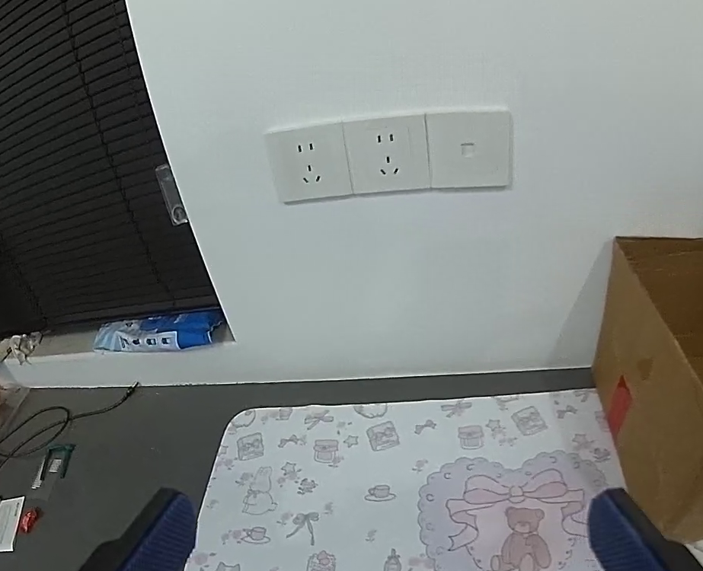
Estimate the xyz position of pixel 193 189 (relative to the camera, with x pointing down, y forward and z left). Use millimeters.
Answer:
(-117, 522, 186)

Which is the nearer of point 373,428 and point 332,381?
point 373,428

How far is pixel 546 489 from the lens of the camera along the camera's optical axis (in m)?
0.461

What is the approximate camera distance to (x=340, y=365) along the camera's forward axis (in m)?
0.660

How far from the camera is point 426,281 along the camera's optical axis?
56.0cm

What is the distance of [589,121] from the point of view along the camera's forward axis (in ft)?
1.374

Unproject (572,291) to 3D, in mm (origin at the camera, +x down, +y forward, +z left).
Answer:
(1, 539, -274)

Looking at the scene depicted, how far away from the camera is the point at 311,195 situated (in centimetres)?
51.0

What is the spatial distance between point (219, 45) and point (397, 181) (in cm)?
23.9

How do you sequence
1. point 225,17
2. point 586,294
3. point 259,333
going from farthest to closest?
point 259,333
point 586,294
point 225,17

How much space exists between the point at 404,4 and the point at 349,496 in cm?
52.9

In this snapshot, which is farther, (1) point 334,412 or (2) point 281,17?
(1) point 334,412

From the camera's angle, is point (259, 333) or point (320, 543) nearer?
point (320, 543)

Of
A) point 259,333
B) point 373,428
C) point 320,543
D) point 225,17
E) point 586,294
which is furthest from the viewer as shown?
point 259,333

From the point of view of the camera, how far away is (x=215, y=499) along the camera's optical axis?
531mm

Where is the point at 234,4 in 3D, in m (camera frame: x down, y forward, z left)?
(-0.282, 0.395, 0.119)

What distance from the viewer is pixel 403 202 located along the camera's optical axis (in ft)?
1.656

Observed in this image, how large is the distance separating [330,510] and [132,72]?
572 millimetres

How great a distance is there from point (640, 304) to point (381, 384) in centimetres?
36.9

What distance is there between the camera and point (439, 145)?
1.504ft

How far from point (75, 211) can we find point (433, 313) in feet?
1.758

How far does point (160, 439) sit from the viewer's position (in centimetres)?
63.3

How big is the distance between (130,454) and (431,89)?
0.630 meters
